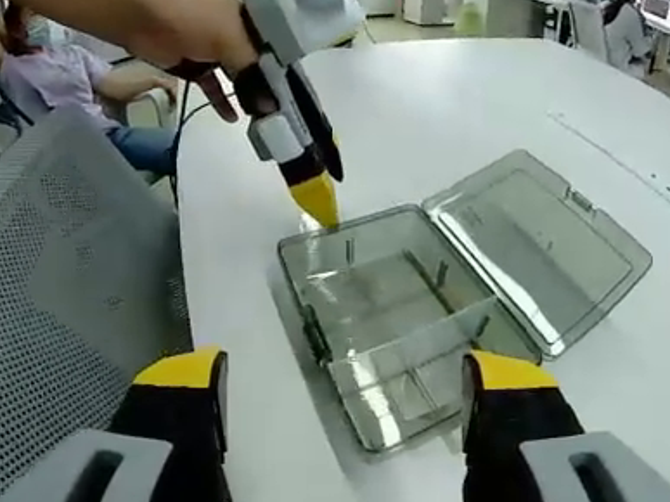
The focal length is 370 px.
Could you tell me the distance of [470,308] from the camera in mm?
209

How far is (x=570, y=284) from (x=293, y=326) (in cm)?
20.4

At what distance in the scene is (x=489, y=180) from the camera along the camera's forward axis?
0.973 ft

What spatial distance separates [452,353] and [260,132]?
0.659ft

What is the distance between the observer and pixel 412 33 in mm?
3582

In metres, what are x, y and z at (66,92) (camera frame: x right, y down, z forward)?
(-0.887, -0.475, 0.869)

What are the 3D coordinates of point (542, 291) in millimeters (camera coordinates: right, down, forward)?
(144, 33, 226)

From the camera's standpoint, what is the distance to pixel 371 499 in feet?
0.59

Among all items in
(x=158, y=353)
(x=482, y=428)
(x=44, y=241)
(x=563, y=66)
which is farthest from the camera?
(x=563, y=66)

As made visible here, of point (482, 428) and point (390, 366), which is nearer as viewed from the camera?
point (482, 428)

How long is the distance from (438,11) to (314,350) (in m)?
4.85

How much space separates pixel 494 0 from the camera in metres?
2.96

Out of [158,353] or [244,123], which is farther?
[244,123]

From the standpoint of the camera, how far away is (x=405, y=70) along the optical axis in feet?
2.19

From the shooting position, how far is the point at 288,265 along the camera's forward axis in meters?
0.28

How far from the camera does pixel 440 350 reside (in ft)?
0.79

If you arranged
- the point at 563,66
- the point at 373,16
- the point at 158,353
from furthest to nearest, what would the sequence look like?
the point at 373,16
the point at 563,66
the point at 158,353

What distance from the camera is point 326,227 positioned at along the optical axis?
0.27 meters

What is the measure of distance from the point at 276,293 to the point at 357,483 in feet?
0.53

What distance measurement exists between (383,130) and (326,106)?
4.67 inches

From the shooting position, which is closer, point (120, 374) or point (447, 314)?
point (120, 374)

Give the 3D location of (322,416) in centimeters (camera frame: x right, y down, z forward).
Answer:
(-0.8, 10.8, 22.0)

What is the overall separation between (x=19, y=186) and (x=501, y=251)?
1.170ft
